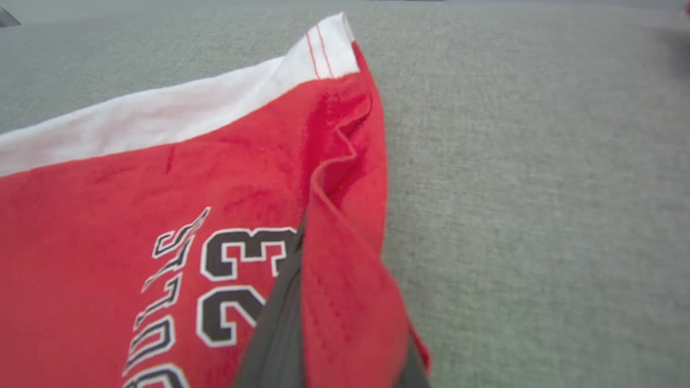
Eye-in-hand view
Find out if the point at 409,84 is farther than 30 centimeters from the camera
Nope
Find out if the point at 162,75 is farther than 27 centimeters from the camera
Nope
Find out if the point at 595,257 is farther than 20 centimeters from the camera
Nope
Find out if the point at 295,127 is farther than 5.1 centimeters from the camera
Yep
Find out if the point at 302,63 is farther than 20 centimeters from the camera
Nope
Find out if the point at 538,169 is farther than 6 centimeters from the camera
Yep
